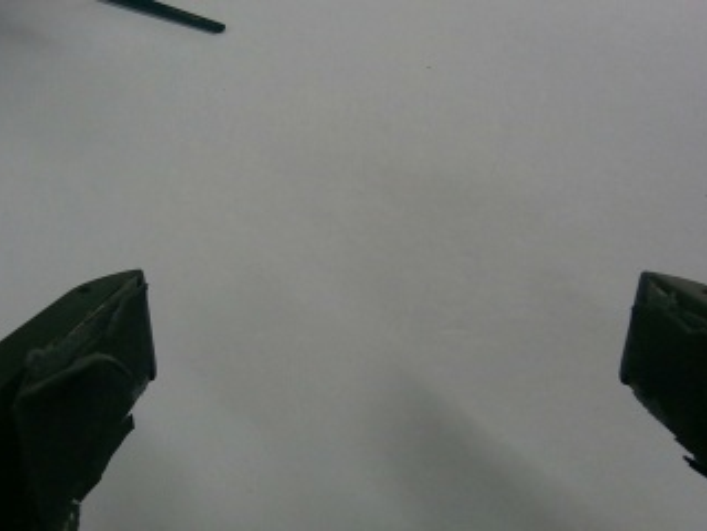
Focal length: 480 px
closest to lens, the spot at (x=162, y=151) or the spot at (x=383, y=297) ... the spot at (x=383, y=297)
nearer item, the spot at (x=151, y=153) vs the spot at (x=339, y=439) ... the spot at (x=339, y=439)
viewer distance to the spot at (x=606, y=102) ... 8 in
